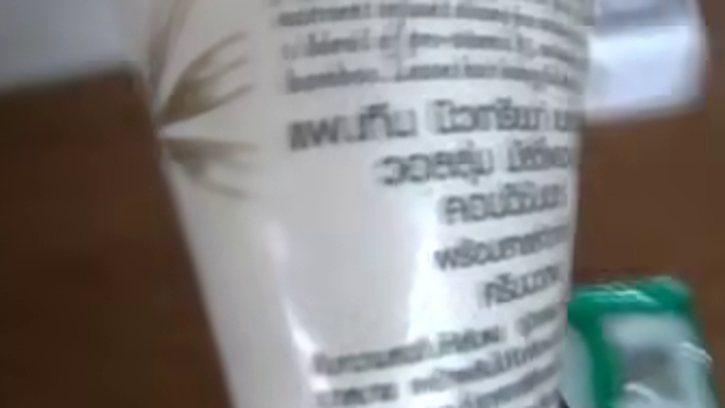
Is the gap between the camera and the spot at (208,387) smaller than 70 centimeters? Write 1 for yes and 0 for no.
1
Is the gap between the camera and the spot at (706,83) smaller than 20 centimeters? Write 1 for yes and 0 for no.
0
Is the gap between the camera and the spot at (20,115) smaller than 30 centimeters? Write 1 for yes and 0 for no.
0
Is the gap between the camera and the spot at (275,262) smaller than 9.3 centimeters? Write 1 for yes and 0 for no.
1
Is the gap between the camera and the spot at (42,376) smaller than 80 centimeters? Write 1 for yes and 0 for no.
1
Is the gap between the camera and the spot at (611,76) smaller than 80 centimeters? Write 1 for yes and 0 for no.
1
